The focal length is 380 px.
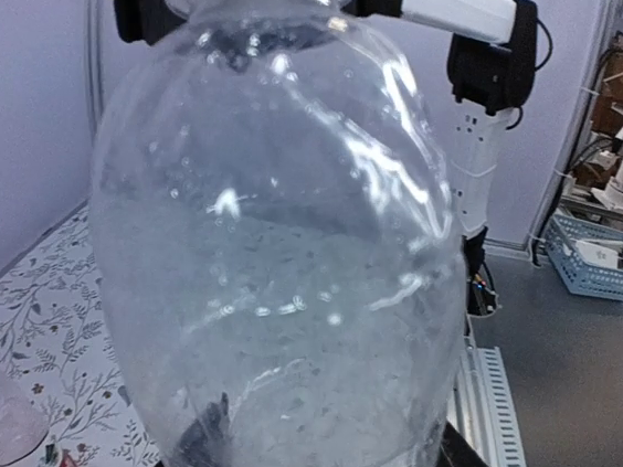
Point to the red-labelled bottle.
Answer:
[19,445]

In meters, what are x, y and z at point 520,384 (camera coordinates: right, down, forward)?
(0.298, 0.217, 0.451)

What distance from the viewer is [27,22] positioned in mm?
471

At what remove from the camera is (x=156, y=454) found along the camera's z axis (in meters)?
0.33

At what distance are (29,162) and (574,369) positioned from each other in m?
1.03

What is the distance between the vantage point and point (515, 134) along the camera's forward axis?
0.65m

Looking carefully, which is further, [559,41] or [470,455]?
[559,41]

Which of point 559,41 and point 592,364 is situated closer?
point 592,364

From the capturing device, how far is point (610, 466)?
0.32m

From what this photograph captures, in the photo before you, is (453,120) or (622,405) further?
(453,120)

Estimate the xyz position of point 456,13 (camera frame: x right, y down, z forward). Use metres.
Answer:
(0.125, -0.191, 0.272)

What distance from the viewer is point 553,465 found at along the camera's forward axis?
0.34 meters

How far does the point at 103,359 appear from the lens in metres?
0.42

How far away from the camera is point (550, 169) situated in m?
0.67

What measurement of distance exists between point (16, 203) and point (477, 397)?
834mm

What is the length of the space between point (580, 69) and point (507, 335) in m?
0.53

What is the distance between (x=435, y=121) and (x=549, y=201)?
1.010 feet

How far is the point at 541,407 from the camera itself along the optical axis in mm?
415
